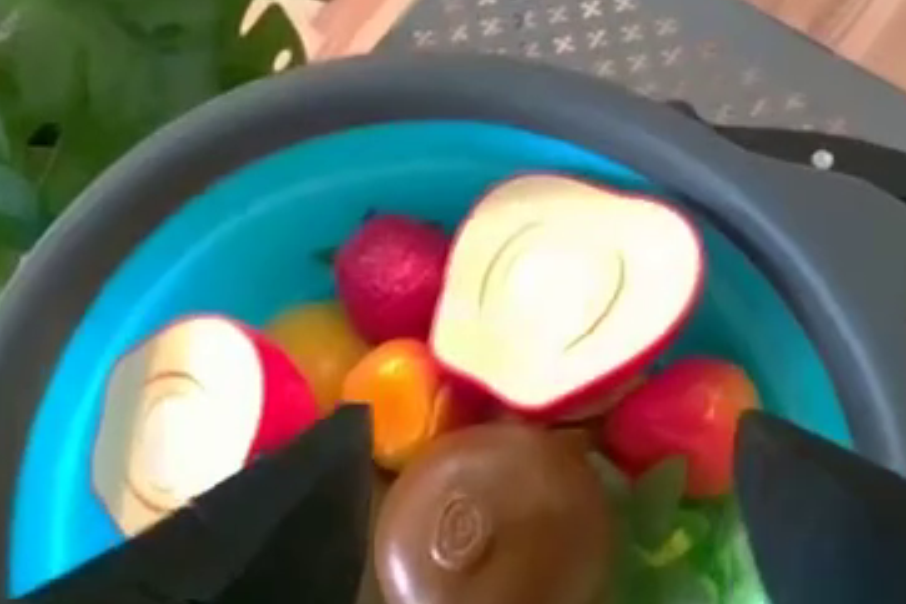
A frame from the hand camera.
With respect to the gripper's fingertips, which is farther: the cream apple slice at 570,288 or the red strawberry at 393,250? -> the red strawberry
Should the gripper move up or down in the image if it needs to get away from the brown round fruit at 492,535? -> up
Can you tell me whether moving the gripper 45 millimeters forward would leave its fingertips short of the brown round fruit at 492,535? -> no
